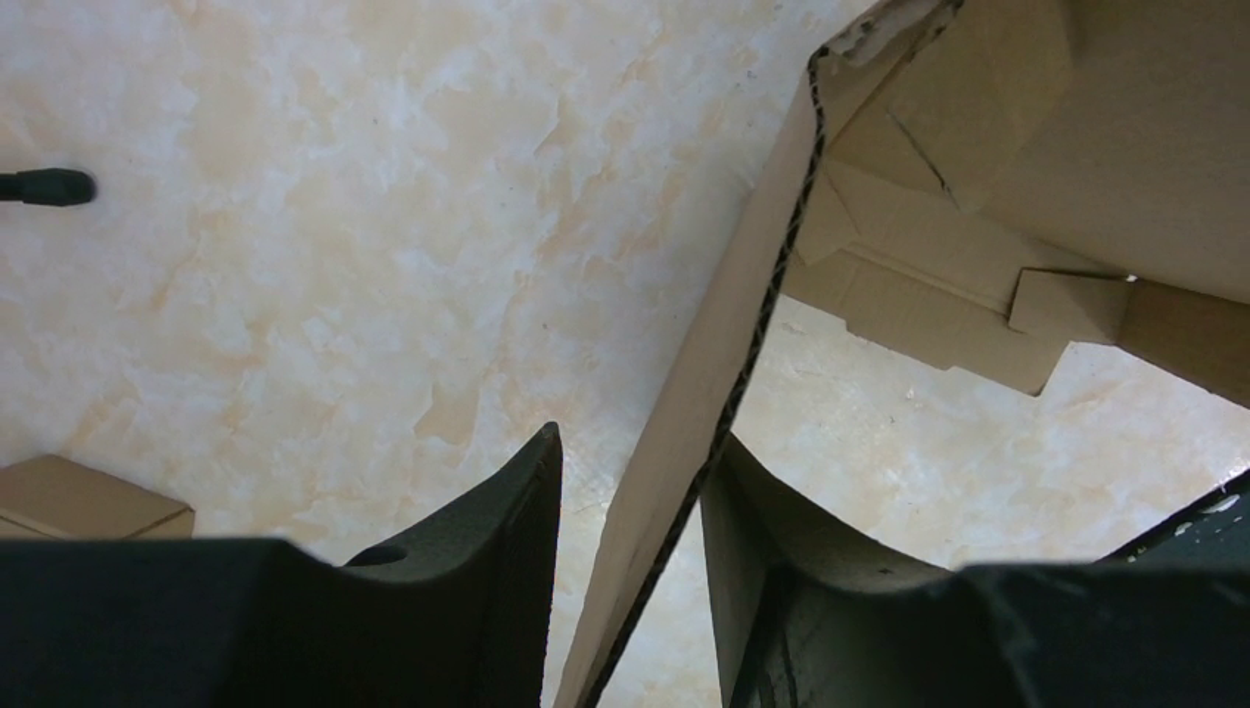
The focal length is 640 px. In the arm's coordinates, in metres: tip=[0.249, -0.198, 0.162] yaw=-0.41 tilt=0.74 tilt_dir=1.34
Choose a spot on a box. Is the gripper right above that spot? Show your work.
Box: at (67, 502)
Going straight down, the gripper lands at: (688, 350)
Error right in the picture ≈ -0.318 m
Error up in the picture ≈ -0.083 m
Picture right, in the arm's axes = (cos(yaw), sin(yaw)) = (cos(-0.41), sin(-0.41)) = (0.917, -0.399)
Picture up, in the arm's axes = (-sin(yaw), cos(yaw)) = (0.399, 0.917)
Move = error right * picture right + error up * picture up = -0.318 * (0.917, -0.399) + (-0.083) * (0.399, 0.917) = (-0.325, 0.051) m
Goal = tip + move = (0.249, -0.198) + (-0.325, 0.051) = (-0.076, -0.147) m
Length of the move = sqrt((-0.325)^2 + 0.051^2) = 0.329 m
Lined up (within 0.02 m)? 0.329 >= 0.02, so no
